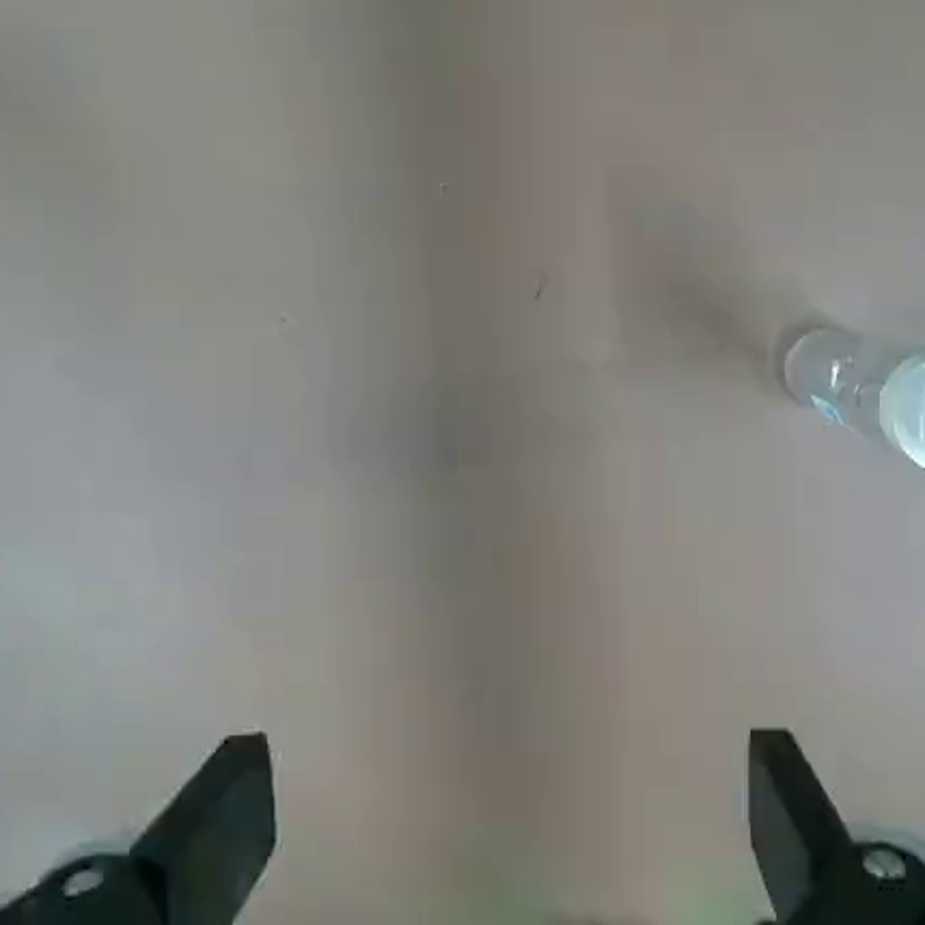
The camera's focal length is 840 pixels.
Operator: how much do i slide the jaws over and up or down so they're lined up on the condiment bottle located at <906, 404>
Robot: Right: 0.177 meters / up: 0.045 meters.
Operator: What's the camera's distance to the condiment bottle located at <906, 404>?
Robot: 0.411 meters.
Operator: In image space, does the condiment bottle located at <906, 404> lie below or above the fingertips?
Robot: Above.
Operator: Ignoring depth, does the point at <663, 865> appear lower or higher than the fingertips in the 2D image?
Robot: Lower.
